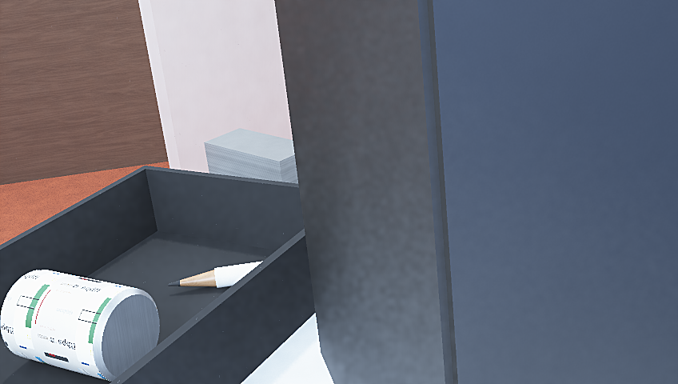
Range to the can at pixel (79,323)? 708 mm
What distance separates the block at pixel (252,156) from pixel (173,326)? 313 mm
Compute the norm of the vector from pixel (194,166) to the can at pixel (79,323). 1737 mm
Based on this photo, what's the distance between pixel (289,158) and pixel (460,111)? 727 mm
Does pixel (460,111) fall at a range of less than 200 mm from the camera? no
